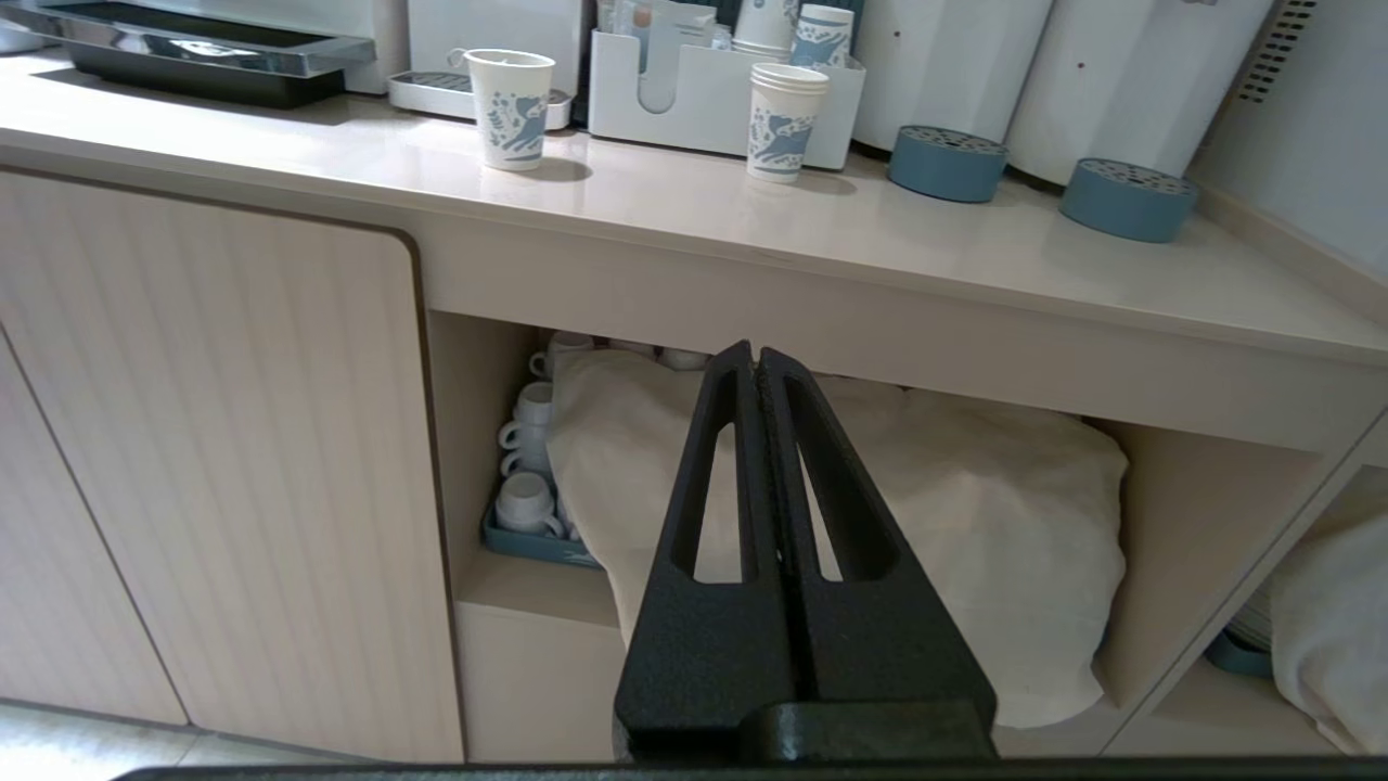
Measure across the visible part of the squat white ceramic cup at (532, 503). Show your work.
Real size ≈ 7.4 cm
Endpoints: (529, 532), (536, 474)
Size in pixels = √((536 − 529)² + (532 − 474)²) = 58 px
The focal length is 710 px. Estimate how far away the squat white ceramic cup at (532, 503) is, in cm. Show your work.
Distance = focal length × real size / size in pixels = 710 × 7.4 / 58 = 90.6 cm
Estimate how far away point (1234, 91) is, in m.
0.87
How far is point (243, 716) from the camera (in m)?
1.01
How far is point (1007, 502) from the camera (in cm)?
81.9
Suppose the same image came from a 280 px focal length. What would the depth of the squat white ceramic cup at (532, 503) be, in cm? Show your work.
Distance = focal length × real size / size in pixels = 280 × 7.4 / 58 = 35.7 cm
